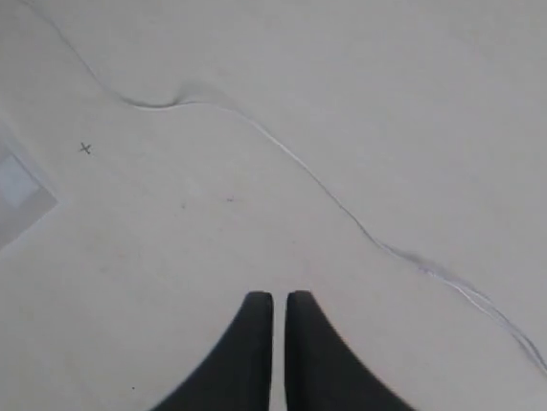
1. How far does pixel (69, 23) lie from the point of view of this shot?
34.2 centimetres
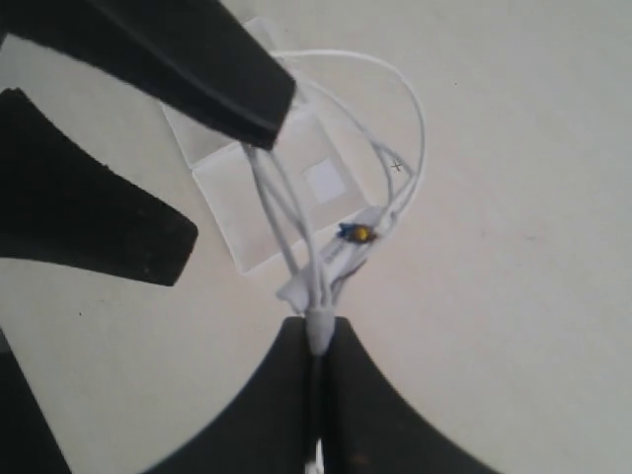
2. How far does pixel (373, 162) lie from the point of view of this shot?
37.8 centimetres
